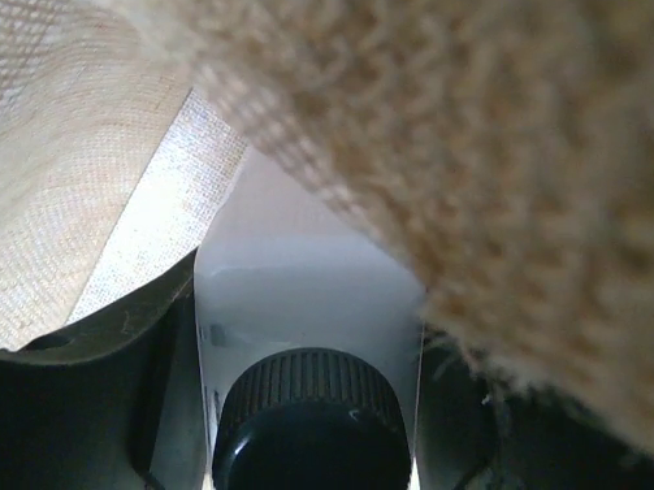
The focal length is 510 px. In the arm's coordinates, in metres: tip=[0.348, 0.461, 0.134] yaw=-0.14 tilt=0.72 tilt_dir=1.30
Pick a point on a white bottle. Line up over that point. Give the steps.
White bottle: at (300, 295)
Spot straight below the gripper: (311, 245)
Error right in the picture: about -0.007 m
Error up in the picture: about 0.005 m (measured in the arm's xy plane; from this camera angle, the point appears below the landing spot)
Picture right, in the arm's axes = (cos(yaw), sin(yaw)) = (cos(-0.14), sin(-0.14)) = (0.990, -0.140)
Picture up, in the arm's axes = (-sin(yaw), cos(yaw)) = (0.140, 0.990)
Move = error right * picture right + error up * picture up = -0.007 * (0.990, -0.140) + 0.005 * (0.140, 0.990) = (-0.006, 0.006) m
New position = tip + move = (0.348, 0.461) + (-0.006, 0.006) = (0.342, 0.467) m
Distance to move = sqrt((-0.006)^2 + 0.006^2) = 0.008 m
Lined up before the move (within 0.02 m)? 0.008 < 0.02, so yes
